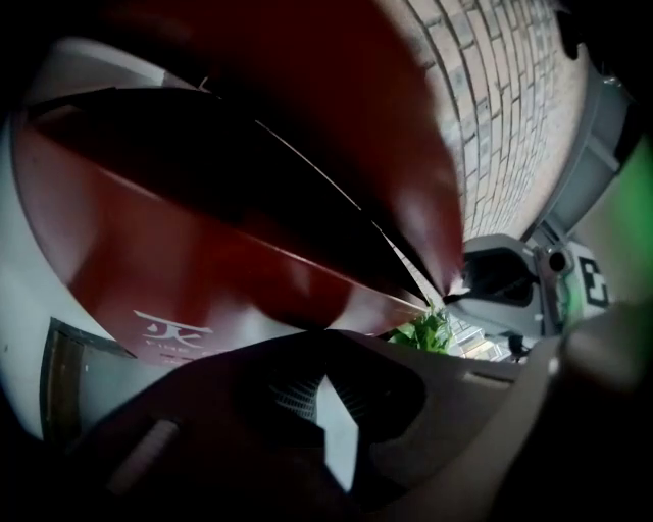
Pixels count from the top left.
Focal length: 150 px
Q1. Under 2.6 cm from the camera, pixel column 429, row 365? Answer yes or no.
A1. No.

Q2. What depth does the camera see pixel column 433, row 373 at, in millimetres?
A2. From the lens, pixel column 433, row 373 is about 42 mm away.

